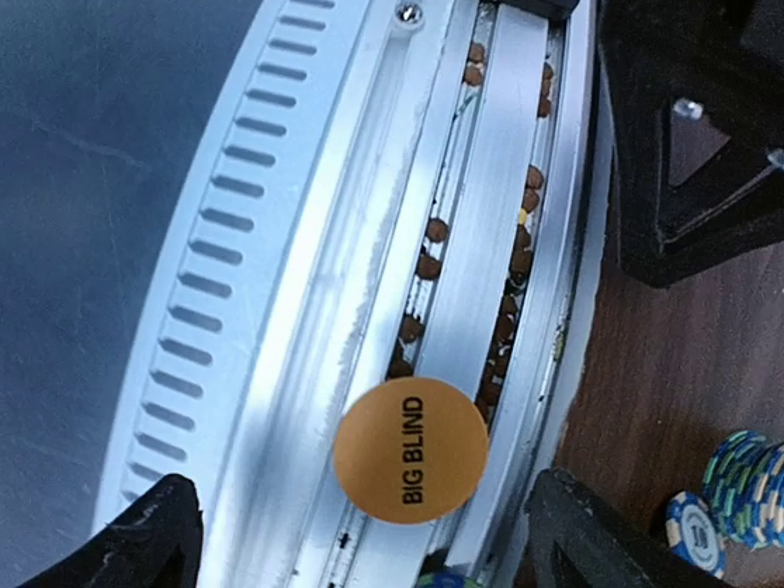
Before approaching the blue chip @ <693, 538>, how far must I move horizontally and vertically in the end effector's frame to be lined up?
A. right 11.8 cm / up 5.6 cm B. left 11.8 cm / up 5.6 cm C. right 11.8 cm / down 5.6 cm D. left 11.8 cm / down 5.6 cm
C.
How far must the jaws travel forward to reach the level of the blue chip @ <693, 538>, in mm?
5 mm.
